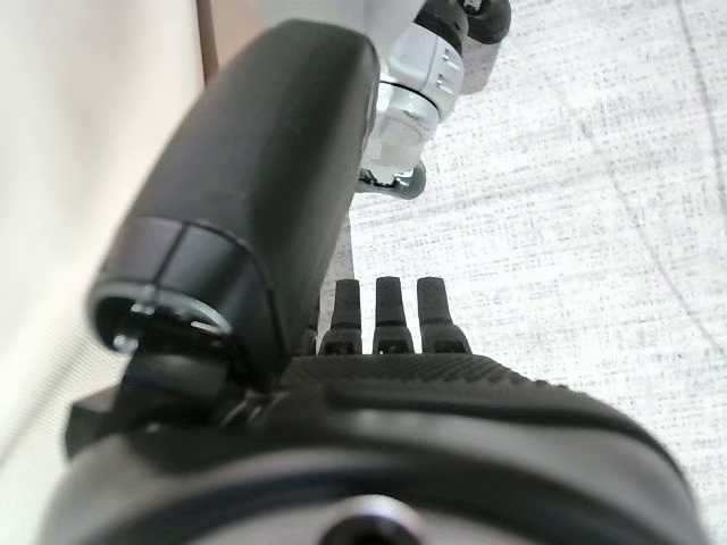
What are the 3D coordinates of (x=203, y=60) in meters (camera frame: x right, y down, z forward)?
(-0.138, -0.218, 0.361)

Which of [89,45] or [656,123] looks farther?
[656,123]

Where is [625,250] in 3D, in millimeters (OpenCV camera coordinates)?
(510, -33, 608)

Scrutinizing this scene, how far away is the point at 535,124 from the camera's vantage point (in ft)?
2.04

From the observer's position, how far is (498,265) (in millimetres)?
650

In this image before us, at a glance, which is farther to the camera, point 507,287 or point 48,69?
point 507,287

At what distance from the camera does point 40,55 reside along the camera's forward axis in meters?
0.25

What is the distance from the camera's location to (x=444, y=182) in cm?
65.8

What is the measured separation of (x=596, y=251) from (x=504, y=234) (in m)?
0.16

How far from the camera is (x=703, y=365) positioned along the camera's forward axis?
59.1 centimetres

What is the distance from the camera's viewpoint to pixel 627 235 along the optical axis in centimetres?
60.6

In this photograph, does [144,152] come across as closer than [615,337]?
Yes

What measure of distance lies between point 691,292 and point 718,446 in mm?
281

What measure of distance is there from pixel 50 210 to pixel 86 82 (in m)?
0.11

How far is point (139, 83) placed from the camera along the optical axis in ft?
0.97

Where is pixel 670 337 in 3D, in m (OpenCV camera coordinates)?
(0.589, 0.122, 0.602)

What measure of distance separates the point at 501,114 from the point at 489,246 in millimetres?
242

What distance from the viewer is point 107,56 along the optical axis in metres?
0.28

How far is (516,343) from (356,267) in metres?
0.34

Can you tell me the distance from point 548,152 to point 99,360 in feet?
2.36

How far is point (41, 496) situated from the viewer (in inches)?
8.96
